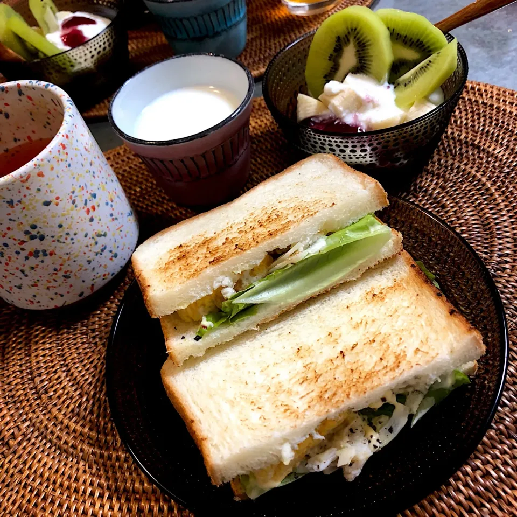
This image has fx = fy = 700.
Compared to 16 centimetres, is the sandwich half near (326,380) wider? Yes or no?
No.
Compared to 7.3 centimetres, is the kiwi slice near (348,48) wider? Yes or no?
No.
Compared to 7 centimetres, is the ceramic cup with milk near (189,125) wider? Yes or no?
Yes.
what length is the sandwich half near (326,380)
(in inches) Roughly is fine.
That's around 5 inches.
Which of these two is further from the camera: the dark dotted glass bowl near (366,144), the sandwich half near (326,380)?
It would be the dark dotted glass bowl.
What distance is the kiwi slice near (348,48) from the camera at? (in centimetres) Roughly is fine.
38 centimetres.
